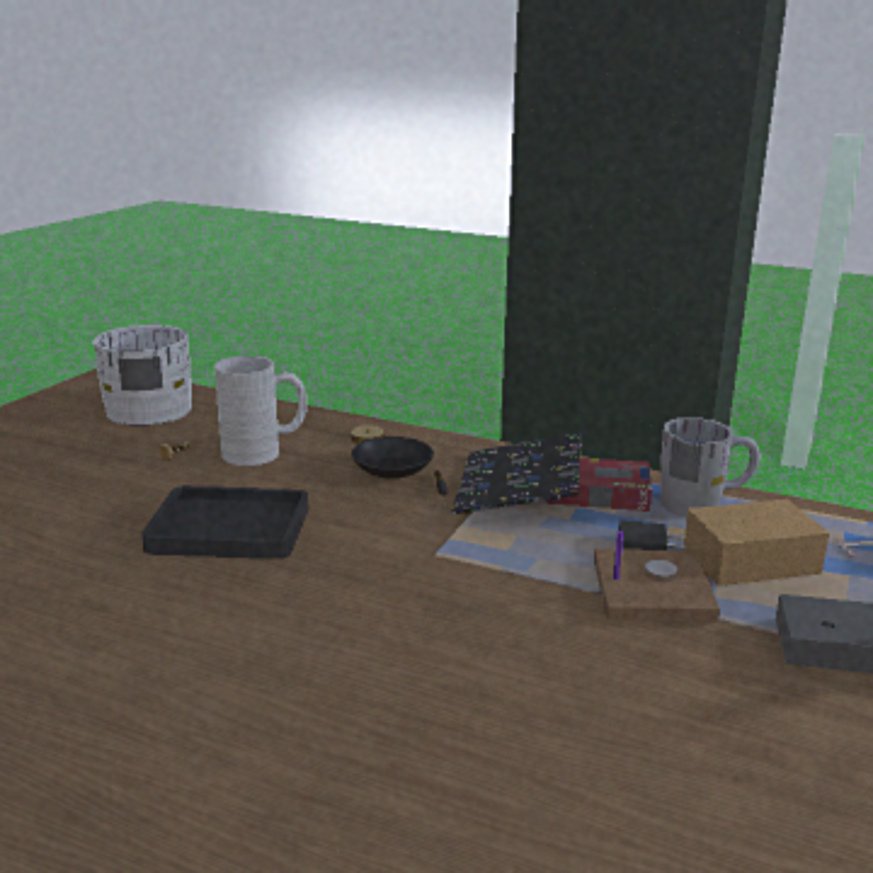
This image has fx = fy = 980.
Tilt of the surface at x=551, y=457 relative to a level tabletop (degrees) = 14°
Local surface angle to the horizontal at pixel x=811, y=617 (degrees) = 1°
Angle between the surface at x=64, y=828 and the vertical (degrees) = 90°
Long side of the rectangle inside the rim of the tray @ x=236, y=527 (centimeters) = 13.0 centimeters
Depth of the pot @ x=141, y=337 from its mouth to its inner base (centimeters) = 9.6 centimeters
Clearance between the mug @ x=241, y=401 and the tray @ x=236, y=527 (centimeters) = 9.4 centimeters
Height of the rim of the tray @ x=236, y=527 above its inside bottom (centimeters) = 1.2 centimeters
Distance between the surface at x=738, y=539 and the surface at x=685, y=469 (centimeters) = 12.9 centimeters
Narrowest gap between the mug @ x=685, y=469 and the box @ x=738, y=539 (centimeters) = 5.2 centimeters
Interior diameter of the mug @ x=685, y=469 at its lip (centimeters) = 6.3 centimeters
